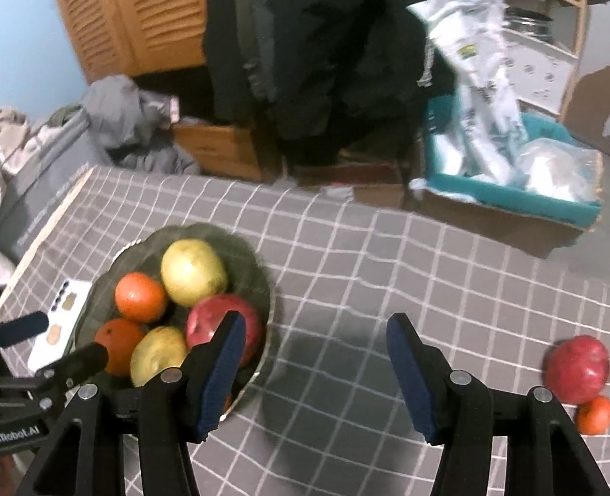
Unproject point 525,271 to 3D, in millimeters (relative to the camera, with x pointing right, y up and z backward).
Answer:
(245, -27, -266)

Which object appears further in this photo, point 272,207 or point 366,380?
point 272,207

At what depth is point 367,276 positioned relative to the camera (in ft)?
0.943

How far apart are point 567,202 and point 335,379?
18.14 inches

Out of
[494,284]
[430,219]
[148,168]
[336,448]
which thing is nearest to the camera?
[336,448]

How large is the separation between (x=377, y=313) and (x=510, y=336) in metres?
0.149

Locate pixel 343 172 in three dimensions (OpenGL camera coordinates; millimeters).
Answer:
(98, 194, -748)

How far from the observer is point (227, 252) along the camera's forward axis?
12.34 inches

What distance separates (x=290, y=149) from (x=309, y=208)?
1.793ft

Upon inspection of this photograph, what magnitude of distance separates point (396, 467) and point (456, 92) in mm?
525

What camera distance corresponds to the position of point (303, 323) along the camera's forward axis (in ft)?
0.896

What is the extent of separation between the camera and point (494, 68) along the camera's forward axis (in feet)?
1.322

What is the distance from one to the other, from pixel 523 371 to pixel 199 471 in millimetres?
326

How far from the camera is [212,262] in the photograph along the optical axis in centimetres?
29.3

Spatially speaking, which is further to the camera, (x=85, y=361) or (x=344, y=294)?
(x=344, y=294)

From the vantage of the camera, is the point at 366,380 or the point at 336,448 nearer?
the point at 336,448

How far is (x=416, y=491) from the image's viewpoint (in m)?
0.175

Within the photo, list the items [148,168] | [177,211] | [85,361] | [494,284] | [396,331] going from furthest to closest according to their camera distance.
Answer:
[148,168]
[177,211]
[494,284]
[85,361]
[396,331]

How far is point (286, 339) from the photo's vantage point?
0.267 meters

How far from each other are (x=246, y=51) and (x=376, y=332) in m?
0.538

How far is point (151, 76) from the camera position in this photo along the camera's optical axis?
0.777 metres

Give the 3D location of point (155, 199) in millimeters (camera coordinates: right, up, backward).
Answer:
(-233, 75, -418)

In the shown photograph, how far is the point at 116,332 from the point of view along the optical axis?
0.251 meters
